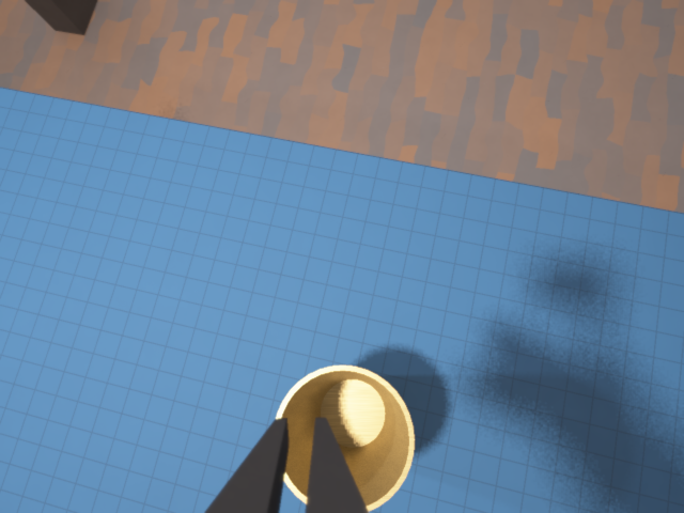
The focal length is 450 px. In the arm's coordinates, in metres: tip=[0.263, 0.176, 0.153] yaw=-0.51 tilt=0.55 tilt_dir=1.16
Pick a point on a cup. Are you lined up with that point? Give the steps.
Cup: pixel (355, 428)
Spot straight below the gripper: (355, 372)
Gap right in the picture: about -0.006 m
Gap up in the picture: about -0.051 m
Picture right, in the arm's axes = (cos(yaw), sin(yaw)) = (cos(-0.51), sin(-0.51)) = (0.873, -0.488)
Picture up, in the arm's axes = (-sin(yaw), cos(yaw)) = (0.488, 0.873)
Move = gap right * picture right + gap up * picture up = -0.006 * (0.873, -0.488) + (-0.051) * (0.488, 0.873) = (-0.030, -0.042) m
Target = tip + move = (0.263, 0.176) + (-0.030, -0.042) = (0.233, 0.134) m
Distance to move = sqrt((-0.030)^2 + (-0.042)^2) = 0.052 m
Lined up (within 0.02 m)? 0.052 >= 0.02, so no
